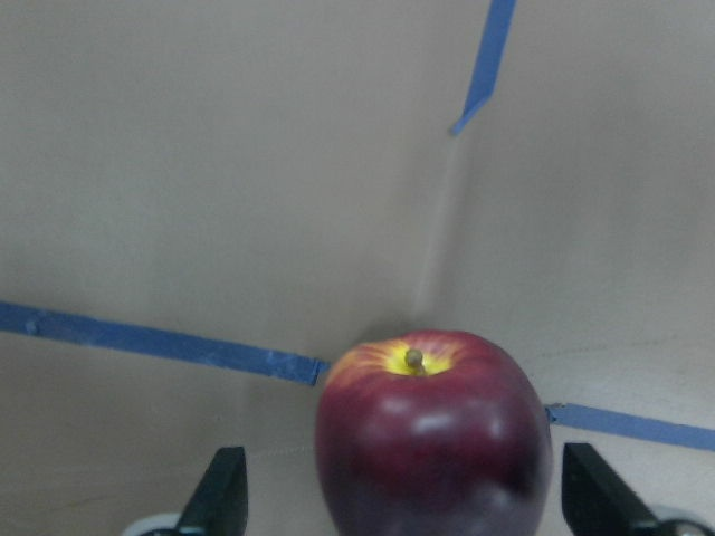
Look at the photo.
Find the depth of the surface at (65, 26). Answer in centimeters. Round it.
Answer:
I'd estimate 19 cm.
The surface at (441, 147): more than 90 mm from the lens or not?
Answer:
yes
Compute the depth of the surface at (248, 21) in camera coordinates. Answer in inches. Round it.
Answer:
The camera is 8 in from the surface at (248, 21).
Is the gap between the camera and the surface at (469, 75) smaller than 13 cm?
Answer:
no
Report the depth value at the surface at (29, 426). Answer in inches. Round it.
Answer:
About 8 in from the camera.
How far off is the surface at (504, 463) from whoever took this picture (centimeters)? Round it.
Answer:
The surface at (504, 463) sits about 17 cm away.
